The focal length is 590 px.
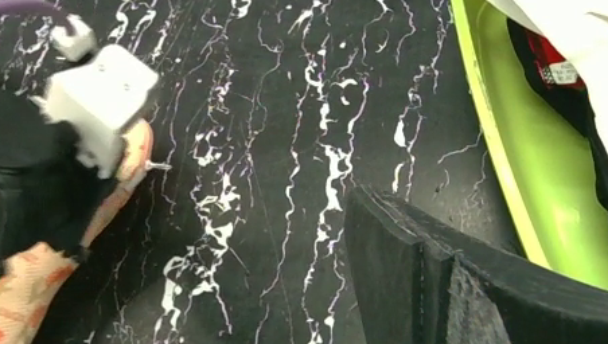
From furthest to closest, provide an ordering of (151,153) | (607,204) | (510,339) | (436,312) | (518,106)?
1. (151,153)
2. (518,106)
3. (607,204)
4. (436,312)
5. (510,339)

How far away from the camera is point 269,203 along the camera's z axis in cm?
51.4

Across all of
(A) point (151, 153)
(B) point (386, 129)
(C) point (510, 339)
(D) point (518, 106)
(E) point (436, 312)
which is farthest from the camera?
(A) point (151, 153)

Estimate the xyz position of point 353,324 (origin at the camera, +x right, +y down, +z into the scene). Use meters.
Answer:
(0.033, 0.110, 0.443)

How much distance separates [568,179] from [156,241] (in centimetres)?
33.3

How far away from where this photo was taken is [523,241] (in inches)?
14.16

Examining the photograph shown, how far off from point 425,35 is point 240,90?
0.601 ft

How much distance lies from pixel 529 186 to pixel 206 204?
0.262 metres

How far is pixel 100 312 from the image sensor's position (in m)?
0.509

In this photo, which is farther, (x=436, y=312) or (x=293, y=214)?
(x=293, y=214)

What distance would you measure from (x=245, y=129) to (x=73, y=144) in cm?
24.1

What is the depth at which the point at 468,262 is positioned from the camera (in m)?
0.099

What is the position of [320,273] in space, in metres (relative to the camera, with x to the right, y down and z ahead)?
(0.011, 0.078, 0.470)

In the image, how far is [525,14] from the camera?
422 mm

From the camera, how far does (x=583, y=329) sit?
0.222 feet

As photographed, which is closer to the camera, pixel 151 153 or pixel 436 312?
pixel 436 312

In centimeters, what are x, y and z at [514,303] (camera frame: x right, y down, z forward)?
(2.6, 1.7, 8.1)

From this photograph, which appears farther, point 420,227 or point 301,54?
point 301,54

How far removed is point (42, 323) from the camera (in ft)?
1.705

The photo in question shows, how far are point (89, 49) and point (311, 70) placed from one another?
0.915 feet

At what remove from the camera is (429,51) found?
1.778 feet

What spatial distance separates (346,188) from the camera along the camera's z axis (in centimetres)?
49.9

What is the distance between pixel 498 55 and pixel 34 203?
0.373m
